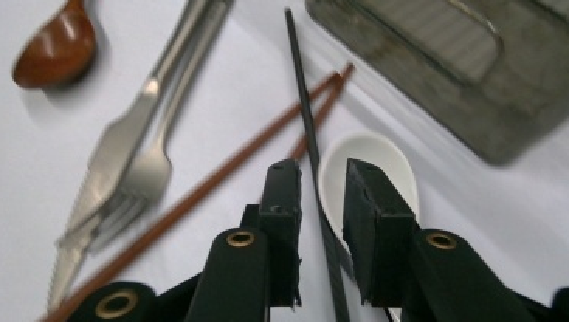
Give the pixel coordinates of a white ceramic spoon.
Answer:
[363,152]

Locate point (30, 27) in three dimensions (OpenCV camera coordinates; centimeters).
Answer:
(-17.2, -9.1, 22.7)

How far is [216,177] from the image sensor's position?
0.17m

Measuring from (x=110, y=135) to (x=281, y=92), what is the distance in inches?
3.74

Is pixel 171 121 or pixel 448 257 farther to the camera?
pixel 171 121

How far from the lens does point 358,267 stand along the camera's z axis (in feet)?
0.26

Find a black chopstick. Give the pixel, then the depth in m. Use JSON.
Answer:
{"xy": [306, 92], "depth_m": 0.186}

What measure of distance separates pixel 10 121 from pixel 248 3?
6.26 inches

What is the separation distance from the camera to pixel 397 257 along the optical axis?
7.0cm

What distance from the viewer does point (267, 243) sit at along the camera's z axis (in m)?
0.07

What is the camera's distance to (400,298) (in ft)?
0.24

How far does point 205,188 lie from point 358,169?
0.10 meters

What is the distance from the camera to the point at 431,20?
0.21 metres

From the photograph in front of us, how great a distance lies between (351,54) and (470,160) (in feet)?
0.29

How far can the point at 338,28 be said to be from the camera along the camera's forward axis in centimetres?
19.6

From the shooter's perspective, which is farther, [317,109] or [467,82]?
[317,109]

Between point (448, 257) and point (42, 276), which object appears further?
point (42, 276)

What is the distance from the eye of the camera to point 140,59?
0.679 feet

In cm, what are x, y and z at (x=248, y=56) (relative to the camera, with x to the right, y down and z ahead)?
(-2.1, -6.3, 20.3)
